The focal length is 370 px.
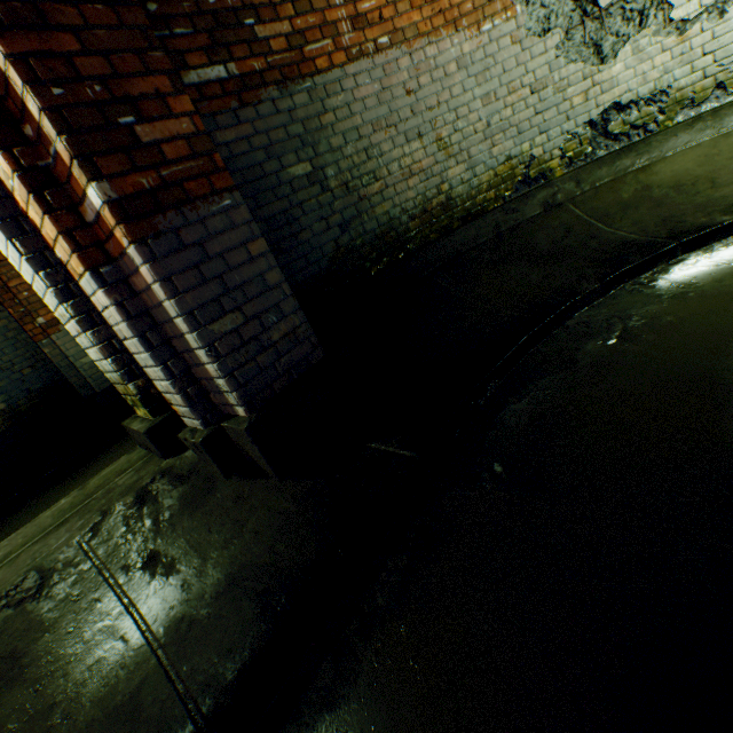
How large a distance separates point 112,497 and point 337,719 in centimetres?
175

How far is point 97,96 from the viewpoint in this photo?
1.60 m

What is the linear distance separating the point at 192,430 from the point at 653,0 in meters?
5.25

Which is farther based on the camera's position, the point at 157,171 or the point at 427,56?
the point at 427,56

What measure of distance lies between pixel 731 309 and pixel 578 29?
3166 mm

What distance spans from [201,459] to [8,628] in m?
1.03

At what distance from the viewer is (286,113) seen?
9.50ft

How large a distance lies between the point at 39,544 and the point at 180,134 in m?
2.32

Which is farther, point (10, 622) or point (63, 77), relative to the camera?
point (10, 622)

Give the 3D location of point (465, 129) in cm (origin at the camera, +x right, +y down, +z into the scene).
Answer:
(98, -235, 364)

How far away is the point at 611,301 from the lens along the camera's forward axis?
104 inches

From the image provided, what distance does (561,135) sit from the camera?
378cm

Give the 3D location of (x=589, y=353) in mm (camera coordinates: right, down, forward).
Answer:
(1351, -80, 2223)

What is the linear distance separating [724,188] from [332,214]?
332 cm

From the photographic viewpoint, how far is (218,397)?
219cm

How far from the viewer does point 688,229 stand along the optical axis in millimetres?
2818

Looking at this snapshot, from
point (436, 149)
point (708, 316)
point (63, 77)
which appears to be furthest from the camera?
point (436, 149)

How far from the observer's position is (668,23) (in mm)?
3318

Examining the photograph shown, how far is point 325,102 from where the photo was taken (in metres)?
3.06

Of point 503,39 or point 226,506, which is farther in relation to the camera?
point 503,39

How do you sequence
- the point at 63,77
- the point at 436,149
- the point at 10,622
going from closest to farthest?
the point at 63,77 < the point at 10,622 < the point at 436,149

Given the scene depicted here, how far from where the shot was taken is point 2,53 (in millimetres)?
1406

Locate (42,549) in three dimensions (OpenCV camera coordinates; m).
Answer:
(-1.72, 0.97, 1.95)
